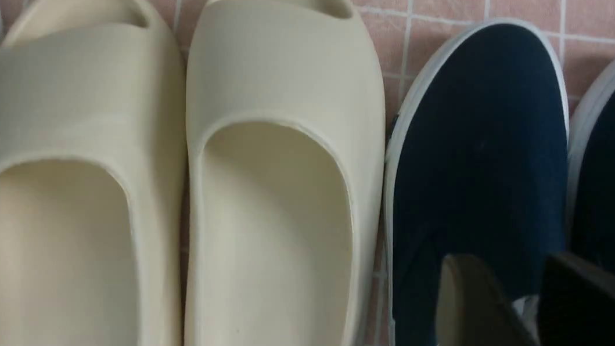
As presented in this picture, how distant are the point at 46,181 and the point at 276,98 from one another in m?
0.145

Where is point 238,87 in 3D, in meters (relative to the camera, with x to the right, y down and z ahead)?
(-0.031, -0.039, 0.239)

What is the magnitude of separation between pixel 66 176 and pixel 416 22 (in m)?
0.227

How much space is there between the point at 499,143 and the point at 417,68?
0.078 meters

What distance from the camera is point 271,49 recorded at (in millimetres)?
254

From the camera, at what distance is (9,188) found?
0.272 m

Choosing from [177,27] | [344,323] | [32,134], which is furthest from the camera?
[177,27]

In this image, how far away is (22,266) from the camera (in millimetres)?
278

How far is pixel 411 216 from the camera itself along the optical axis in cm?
27.5

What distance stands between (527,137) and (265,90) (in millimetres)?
141

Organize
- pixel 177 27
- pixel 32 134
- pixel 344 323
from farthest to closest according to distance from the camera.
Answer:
pixel 177 27 → pixel 344 323 → pixel 32 134

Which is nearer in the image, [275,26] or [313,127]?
[313,127]

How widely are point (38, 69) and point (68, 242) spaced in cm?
9.3

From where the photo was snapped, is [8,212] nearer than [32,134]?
No

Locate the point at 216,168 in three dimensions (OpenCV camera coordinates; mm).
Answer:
(-47, -3, 275)

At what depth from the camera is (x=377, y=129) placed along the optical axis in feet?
0.929

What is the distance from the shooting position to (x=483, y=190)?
0.269 m

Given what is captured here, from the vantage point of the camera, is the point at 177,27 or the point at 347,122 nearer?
the point at 347,122

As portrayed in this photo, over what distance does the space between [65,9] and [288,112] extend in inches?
6.76

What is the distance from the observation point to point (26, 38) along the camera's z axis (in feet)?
0.980

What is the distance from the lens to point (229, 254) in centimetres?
28.0

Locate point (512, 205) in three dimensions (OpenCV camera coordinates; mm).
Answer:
(104, 16, 269)

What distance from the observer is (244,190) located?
288 millimetres
